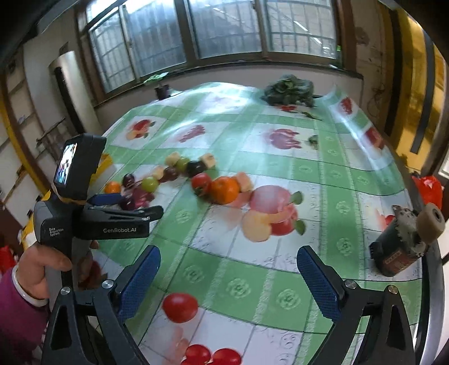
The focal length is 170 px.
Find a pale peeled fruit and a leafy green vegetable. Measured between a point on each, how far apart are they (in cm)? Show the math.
Pale peeled fruit: at (244, 180), depth: about 22.8 cm
Leafy green vegetable: at (290, 89), depth: about 42.5 cm
Offset in the image plane: about 35.8 cm
Depth offset = 42.5 - 22.8 = 19.7 cm
Distance = sqrt(offset in the image plane^2 + depth offset^2) = sqrt(35.8^2 + 19.7^2) = 40.9 cm
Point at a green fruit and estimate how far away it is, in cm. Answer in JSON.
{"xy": [150, 184], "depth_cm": 24.8}
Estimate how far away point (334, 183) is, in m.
0.223
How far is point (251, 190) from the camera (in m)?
0.230
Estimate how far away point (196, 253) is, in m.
0.180
